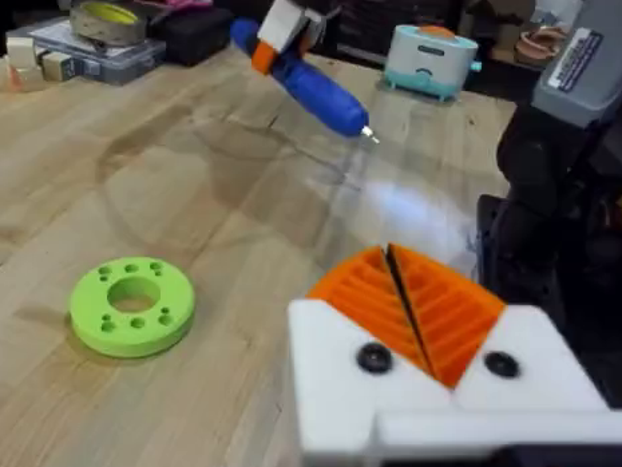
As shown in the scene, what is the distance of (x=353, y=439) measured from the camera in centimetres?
9.2

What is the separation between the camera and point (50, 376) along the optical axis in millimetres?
301

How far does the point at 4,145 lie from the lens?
50.5 centimetres

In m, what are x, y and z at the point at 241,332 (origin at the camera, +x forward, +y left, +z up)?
(0.363, 0.053, -0.075)

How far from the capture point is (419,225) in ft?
1.725

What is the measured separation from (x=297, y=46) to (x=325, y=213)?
0.200 m

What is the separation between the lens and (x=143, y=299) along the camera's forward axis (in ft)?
1.193

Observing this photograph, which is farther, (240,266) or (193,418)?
(240,266)

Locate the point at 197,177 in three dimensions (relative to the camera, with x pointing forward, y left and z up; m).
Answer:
(0.522, 0.124, 0.061)

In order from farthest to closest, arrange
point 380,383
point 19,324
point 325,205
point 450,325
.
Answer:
point 325,205
point 19,324
point 450,325
point 380,383

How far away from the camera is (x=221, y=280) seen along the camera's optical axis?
403 mm

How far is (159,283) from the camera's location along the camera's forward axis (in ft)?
1.181

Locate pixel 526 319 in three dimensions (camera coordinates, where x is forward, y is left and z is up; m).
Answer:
(0.131, -0.055, -0.022)

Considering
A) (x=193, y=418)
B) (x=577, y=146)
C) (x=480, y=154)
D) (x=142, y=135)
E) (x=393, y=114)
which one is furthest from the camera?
(x=393, y=114)

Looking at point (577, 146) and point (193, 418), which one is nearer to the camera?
point (193, 418)

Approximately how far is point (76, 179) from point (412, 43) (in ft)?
1.884

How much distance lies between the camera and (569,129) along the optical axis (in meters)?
0.406

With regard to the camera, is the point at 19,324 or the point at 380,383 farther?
the point at 19,324

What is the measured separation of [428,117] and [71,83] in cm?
52.8

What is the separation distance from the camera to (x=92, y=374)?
309 millimetres

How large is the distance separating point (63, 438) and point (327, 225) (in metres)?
0.302

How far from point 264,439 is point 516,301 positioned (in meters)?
0.257

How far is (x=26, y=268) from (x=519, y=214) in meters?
0.428
